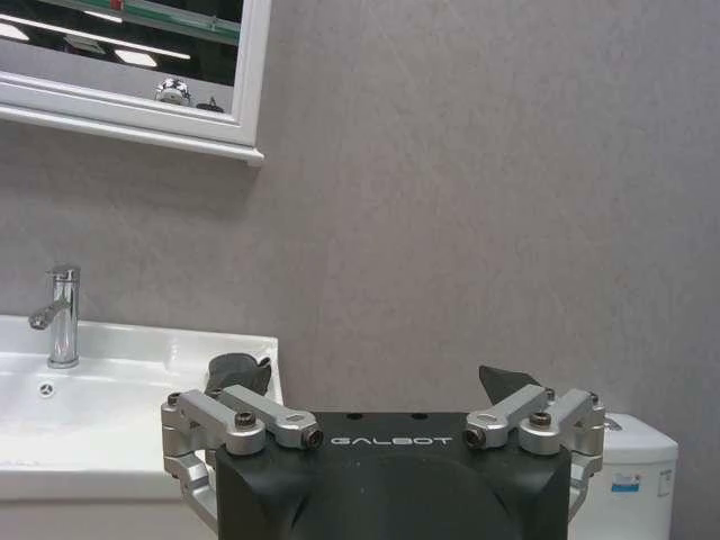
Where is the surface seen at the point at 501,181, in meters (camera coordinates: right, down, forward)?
(0.325, -0.204, 0.970)

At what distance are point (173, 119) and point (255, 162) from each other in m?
0.149

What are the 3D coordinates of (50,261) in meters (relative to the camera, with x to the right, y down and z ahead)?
(-0.589, -0.024, 0.844)

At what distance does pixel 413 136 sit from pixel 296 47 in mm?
289

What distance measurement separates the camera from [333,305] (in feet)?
3.175

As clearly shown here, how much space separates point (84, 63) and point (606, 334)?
1.252 metres

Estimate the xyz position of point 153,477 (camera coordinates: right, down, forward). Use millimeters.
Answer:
(-204, 207, 443)

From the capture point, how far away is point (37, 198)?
0.826 metres

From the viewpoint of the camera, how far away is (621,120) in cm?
100.2

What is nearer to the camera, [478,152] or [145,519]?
[145,519]

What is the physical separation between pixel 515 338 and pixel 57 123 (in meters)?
1.007

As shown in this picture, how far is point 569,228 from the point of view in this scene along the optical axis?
3.347ft

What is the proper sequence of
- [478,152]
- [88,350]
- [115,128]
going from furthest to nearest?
[478,152], [88,350], [115,128]

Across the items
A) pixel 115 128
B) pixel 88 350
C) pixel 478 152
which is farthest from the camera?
pixel 478 152

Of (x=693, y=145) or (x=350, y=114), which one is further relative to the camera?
(x=693, y=145)

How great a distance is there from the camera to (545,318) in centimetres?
104.4

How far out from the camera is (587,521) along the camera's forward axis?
94.2 centimetres

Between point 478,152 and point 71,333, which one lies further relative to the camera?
point 478,152

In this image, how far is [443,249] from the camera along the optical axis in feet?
3.188

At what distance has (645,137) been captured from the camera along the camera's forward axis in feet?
3.345

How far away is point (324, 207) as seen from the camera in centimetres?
91.4

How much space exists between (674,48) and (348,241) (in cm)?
87.1

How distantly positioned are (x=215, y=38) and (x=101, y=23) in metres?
0.189
